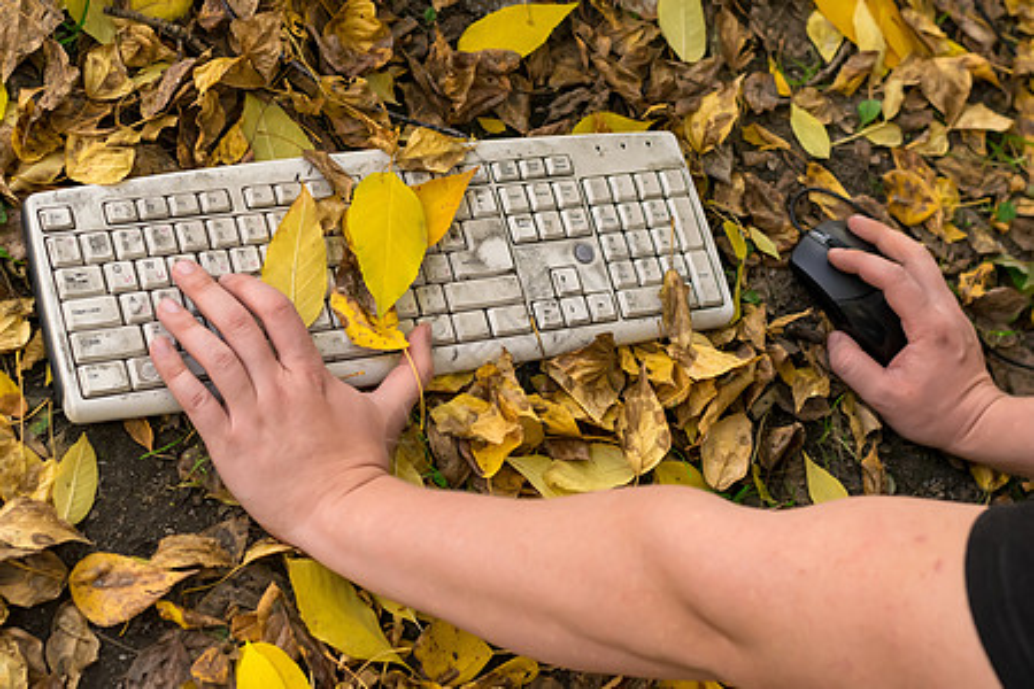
Which is closer: the spot at pixel [920, 134], the yellow leaf seen at [387, 235]? Answer: yellow leaf seen at [387, 235]
How far back from the lens is the computer mouse seen at [849, 292]? Report lengths in m. Leave out the unit. Answer: 1.23
please estimate depth for the spot at pixel [724, 292]
Report lengths in m. Leave out the unit. Answer: 1.21
camera to the keyboard seen at [472, 283] distance pls
Report lengths in m. Leave out the unit. Answer: 1.14
distance the keyboard seen at [472, 283] and the yellow leaf seen at [387, 235]
Report lengths in m. Leave out the unit. Answer: 0.07
